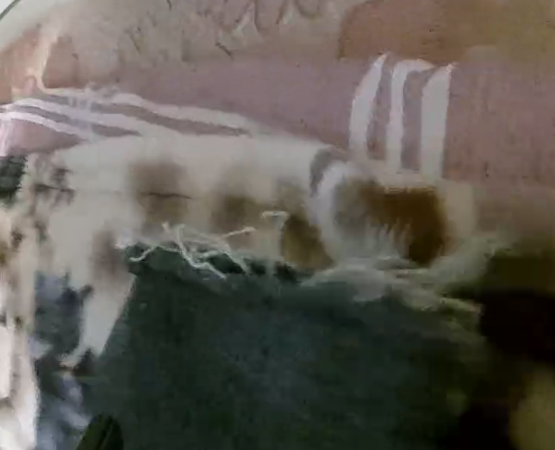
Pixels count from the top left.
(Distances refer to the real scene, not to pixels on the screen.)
Straight-line distance, the point at x=478, y=86 to the point at x=483, y=313: 2 in.
The depth at the point at x=515, y=0 is 4 in.
The image puts the point at x=478, y=86 at a depth of 4 in.
Measured point to point, the point at x=508, y=159 and the point at x=515, y=0 are 2 in apart.
From the look of it, the point at x=483, y=313 is 4 in from the camera.
The z-distance from the camera to the point at x=492, y=142 is 4 in.
